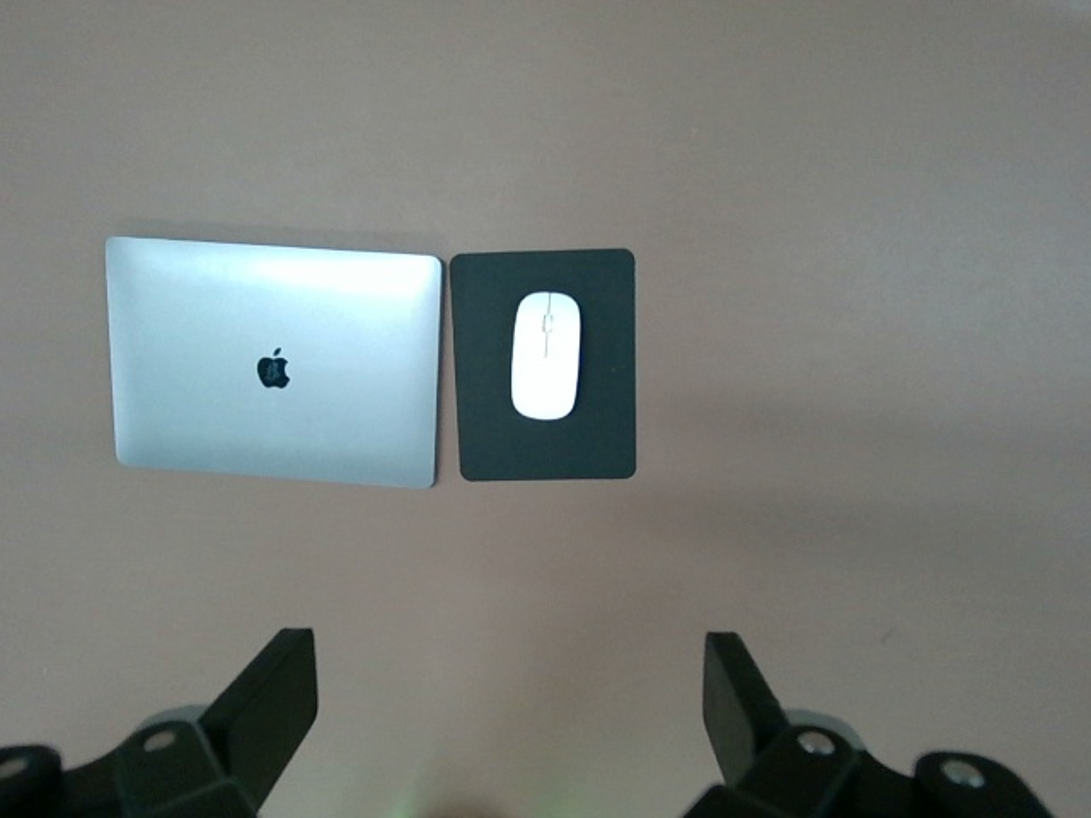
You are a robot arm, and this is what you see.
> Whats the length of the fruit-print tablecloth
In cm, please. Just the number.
can't see any fruit-print tablecloth
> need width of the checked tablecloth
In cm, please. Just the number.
no checked tablecloth in this image
